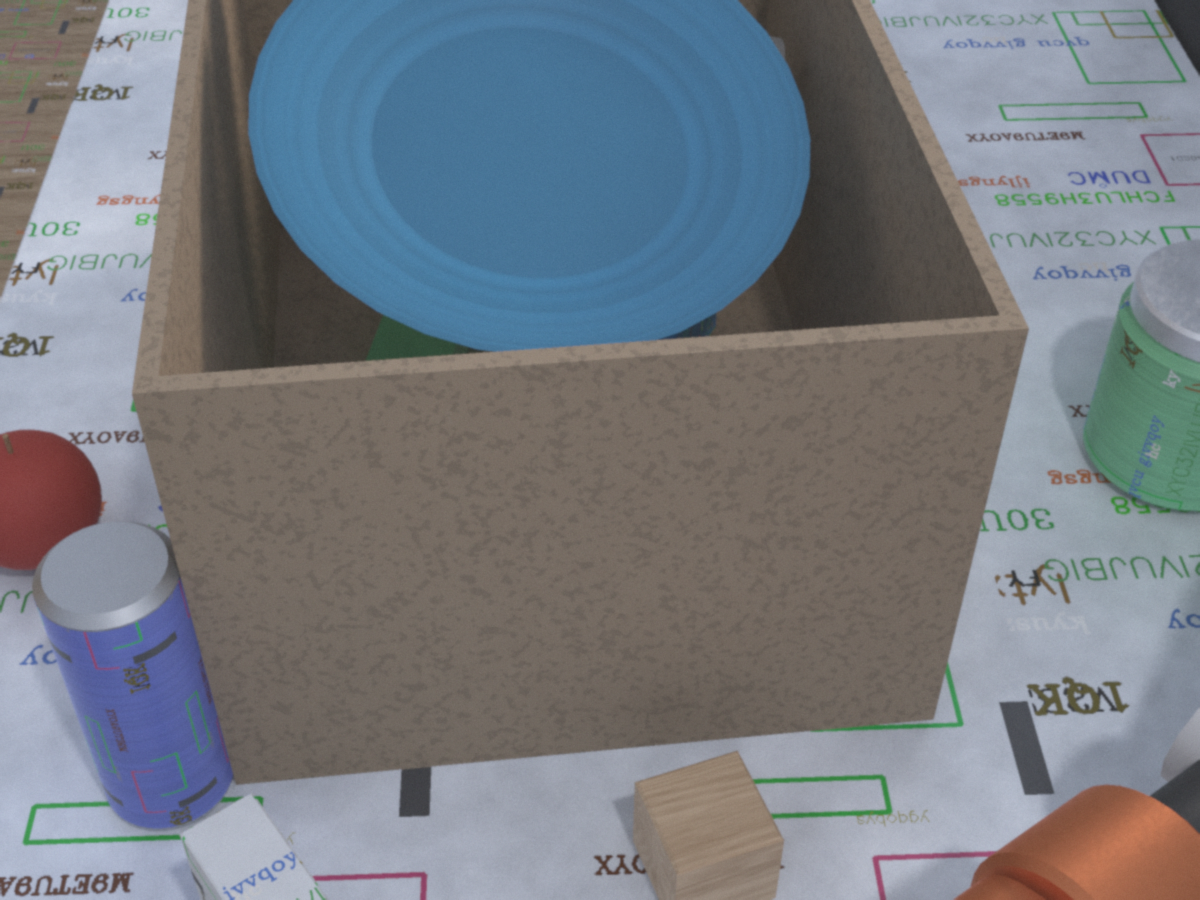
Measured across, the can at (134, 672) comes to 5 cm.
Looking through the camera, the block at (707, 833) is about 60 cm away.
